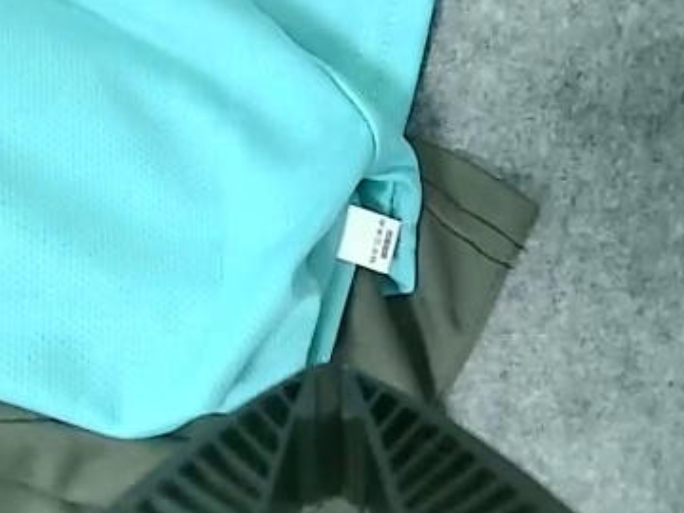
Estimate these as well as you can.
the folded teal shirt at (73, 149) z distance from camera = 7 inches
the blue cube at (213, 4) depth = no blue cube in this image
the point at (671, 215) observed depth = 8 inches
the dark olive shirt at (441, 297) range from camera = 8 inches
